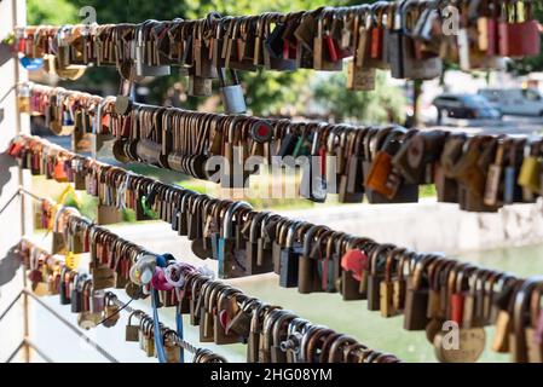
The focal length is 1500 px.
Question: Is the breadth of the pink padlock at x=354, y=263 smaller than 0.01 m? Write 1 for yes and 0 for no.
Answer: 0

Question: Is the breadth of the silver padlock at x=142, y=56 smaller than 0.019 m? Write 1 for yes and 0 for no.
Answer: 0

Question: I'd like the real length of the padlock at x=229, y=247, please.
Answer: 0.09 m

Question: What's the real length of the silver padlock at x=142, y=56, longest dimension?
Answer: 0.07 m

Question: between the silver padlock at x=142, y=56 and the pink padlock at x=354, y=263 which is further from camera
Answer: the silver padlock

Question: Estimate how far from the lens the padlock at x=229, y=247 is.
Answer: 1.82 m

